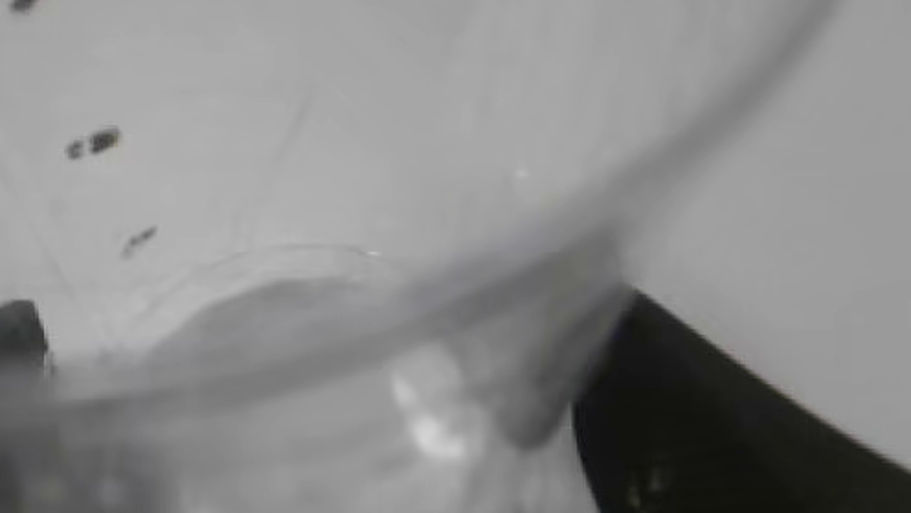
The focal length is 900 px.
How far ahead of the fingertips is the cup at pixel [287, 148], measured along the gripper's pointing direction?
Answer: 1.6 in.
